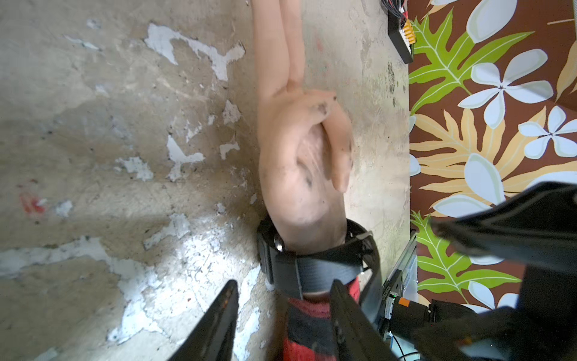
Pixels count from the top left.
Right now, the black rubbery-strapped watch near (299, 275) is 2cm from the gripper tips.
